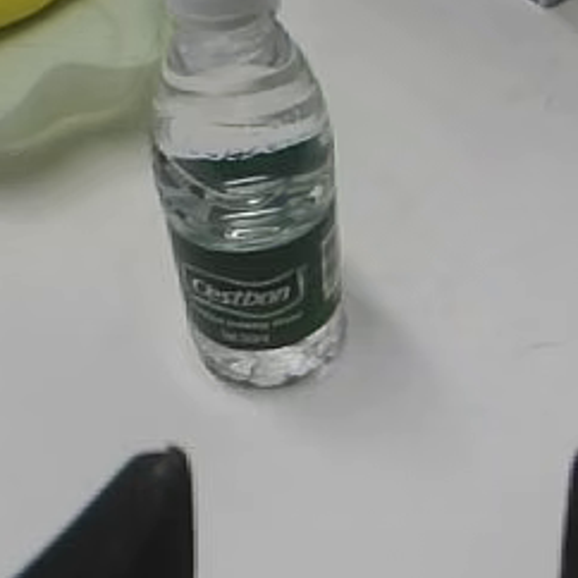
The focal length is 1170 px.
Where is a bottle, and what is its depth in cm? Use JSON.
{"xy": [240, 113], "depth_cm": 34.9}
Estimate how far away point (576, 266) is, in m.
0.467
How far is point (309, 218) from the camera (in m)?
0.379
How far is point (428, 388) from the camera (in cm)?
43.1
